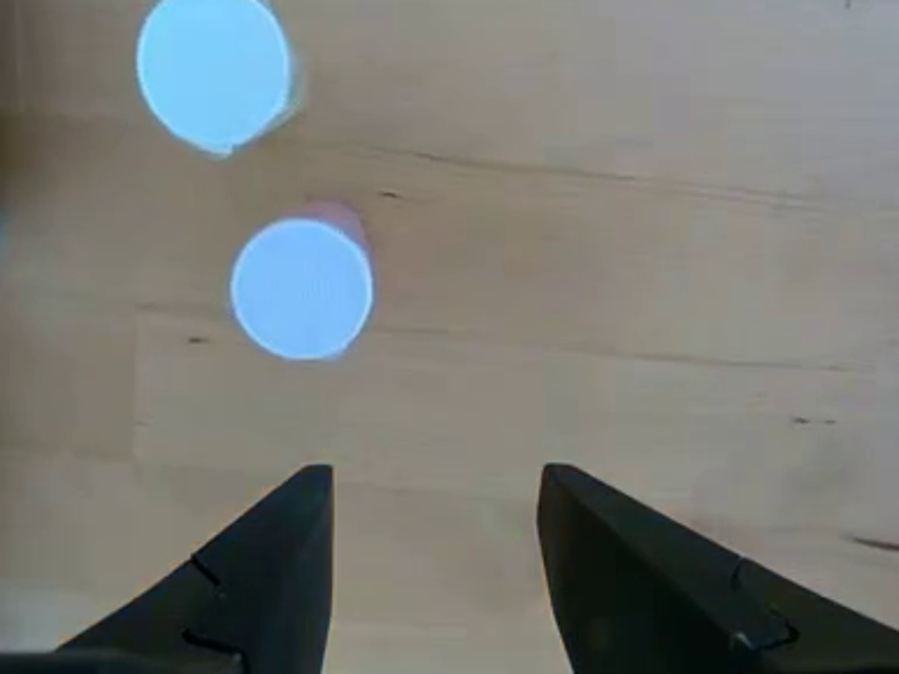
gripper-frame in-plane fingertip move to the white cap at 219,75: 0.03 m to the left, then 0.06 m up.
jaw tips to the white cap at 219,75 forward along the approach axis: 0.04 m.
